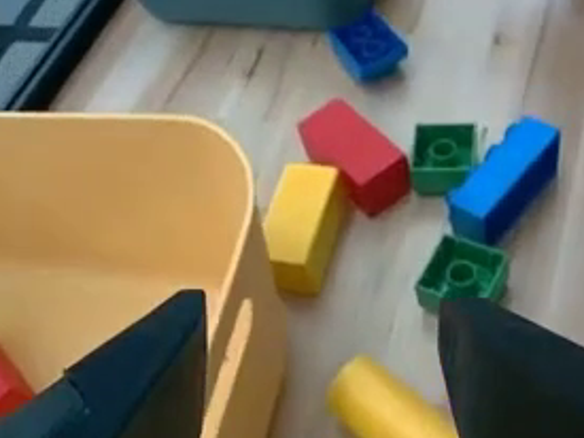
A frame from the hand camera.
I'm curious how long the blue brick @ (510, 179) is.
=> About 70 mm.
